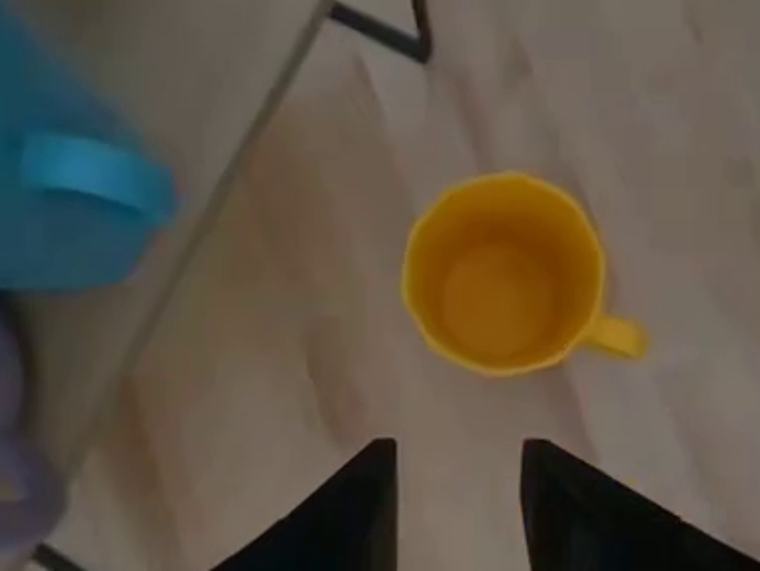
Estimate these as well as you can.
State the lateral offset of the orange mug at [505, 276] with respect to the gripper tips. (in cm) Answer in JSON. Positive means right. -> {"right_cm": 4.3}
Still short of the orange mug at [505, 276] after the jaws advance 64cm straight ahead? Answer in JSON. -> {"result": false}
